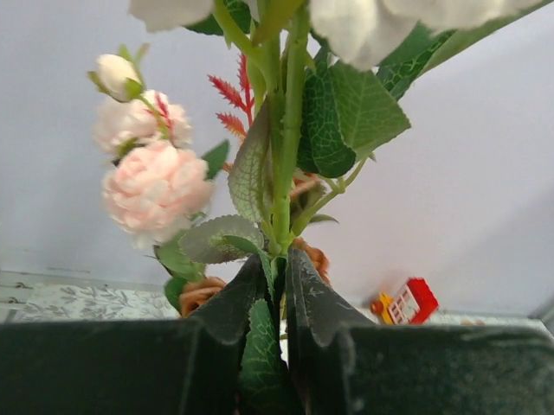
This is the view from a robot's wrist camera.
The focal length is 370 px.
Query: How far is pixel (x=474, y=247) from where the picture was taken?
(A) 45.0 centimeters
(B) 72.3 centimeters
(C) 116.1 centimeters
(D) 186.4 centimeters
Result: B
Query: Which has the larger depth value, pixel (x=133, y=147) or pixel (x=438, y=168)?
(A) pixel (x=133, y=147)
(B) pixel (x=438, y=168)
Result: B
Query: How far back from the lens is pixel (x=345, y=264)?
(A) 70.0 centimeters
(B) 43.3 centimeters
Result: A
